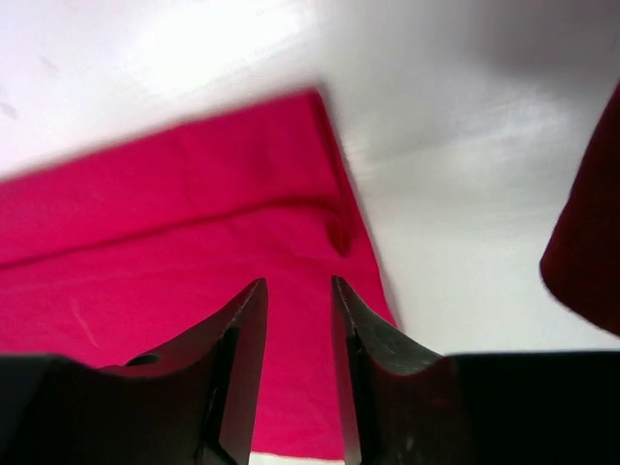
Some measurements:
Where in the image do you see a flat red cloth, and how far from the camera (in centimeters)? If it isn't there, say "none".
(174, 232), 23 cm
